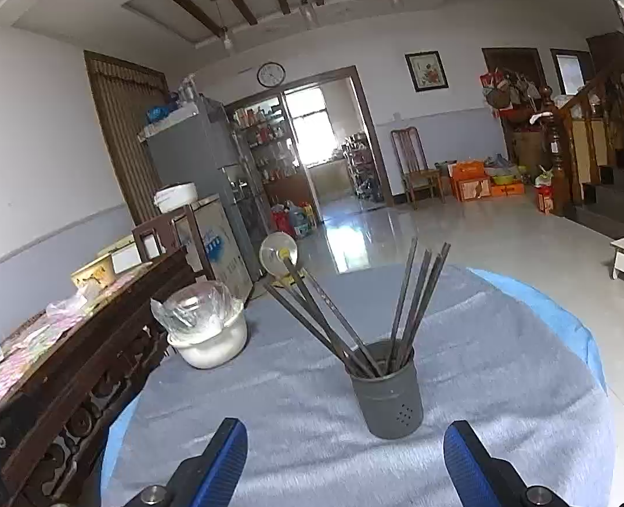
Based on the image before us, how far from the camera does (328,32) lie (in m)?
4.155

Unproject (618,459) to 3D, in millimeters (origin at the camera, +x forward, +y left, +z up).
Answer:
(622, -903, -547)

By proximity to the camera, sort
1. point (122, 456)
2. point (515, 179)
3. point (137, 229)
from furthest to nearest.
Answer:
point (515, 179) → point (137, 229) → point (122, 456)

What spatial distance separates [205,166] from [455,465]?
124.68 inches

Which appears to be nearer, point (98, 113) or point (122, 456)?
point (122, 456)

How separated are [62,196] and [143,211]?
91.5 centimetres

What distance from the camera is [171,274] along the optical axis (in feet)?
3.447

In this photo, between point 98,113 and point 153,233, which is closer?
point 153,233

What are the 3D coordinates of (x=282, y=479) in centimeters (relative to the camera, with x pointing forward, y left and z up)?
(36.3, 4.0, -26.5)

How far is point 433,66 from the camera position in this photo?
4.191m

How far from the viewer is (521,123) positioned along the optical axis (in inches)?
166.36

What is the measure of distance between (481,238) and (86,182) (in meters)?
3.008

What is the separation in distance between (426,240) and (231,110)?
10.382 ft

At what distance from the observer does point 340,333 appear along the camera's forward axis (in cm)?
67.2

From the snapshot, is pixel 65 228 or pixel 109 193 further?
pixel 109 193

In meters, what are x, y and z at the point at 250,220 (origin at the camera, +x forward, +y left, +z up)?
(3.420, 0.590, 0.323)

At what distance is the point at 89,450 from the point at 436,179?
15.084ft

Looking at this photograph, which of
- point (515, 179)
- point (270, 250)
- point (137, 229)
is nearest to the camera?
point (137, 229)

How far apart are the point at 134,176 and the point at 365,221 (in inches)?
105.32

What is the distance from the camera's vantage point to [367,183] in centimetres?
505.3

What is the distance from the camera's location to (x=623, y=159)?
2323 mm

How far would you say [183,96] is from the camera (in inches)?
114.48

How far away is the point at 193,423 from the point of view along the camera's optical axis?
0.530m
